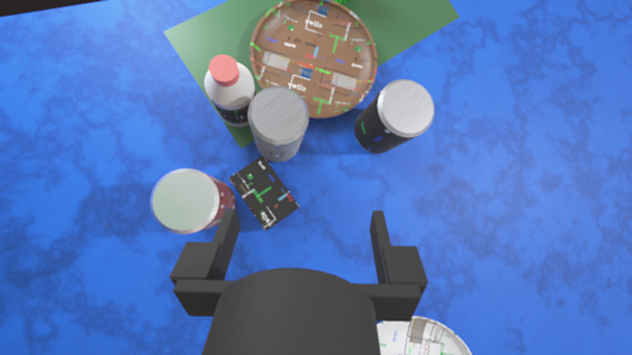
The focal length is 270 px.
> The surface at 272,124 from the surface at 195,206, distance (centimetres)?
11
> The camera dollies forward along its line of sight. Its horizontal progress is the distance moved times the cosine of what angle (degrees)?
80
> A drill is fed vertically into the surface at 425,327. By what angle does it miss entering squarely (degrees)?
18
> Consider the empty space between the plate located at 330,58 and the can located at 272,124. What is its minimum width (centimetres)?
1
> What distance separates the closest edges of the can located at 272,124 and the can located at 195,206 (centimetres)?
7
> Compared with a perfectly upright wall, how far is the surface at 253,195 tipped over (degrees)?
90
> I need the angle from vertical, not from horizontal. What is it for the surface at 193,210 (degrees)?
90
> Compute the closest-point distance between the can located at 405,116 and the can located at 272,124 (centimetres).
9
